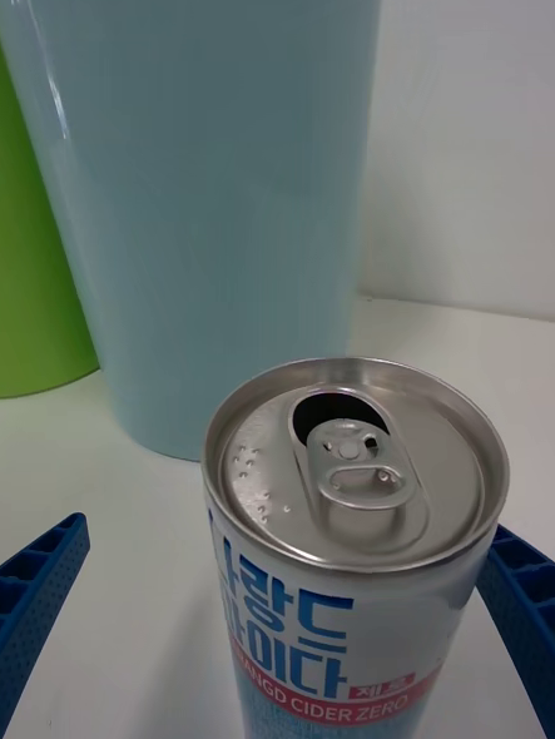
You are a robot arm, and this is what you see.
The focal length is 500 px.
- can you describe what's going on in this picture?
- an opened drink can with korean writing on it stands on a white surface between two blue gripper fingers. behind it are a tall pale blue container and part of a bright green one, with a plain white wall in the background.
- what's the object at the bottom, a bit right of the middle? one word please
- can
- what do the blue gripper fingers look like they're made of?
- they look like they're made of plastic.
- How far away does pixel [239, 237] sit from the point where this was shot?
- ~19.3 cm.
